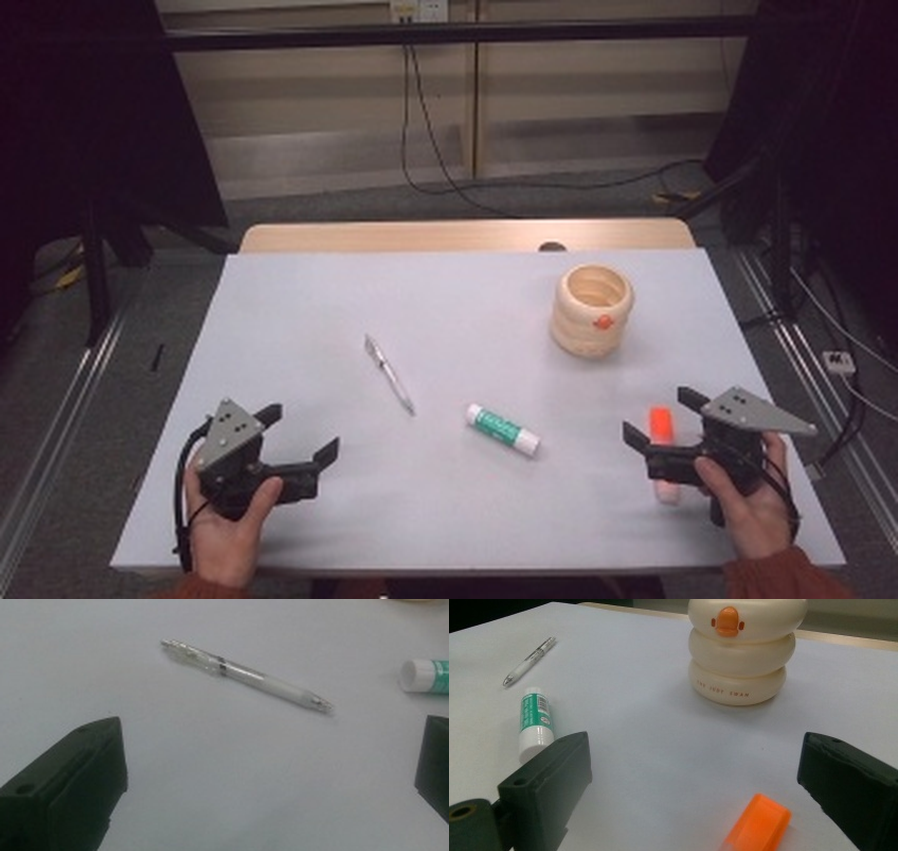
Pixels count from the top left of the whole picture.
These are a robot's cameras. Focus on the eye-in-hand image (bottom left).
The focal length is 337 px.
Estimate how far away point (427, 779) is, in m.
0.088
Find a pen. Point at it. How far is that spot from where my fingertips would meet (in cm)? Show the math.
Where the fingertips would meet: at (267, 732), depth ≈ 11.4 cm
Pen: at (247, 676), depth ≈ 25.3 cm
Ahead = object depth - fingertip depth = 25.3 - 11.4 = 13.9 cm
Right of the fingertips ≈ -0.3 cm
Down from the fingertips ≈ -3.3 cm
Distance = sqrt(ahead^2 + right^2 + down^2) = sqrt(13.9^2 + (-0.3)^2 + (-3.3)^2) = 14.3 cm
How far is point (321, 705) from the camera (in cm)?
23.7
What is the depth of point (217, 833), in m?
0.167
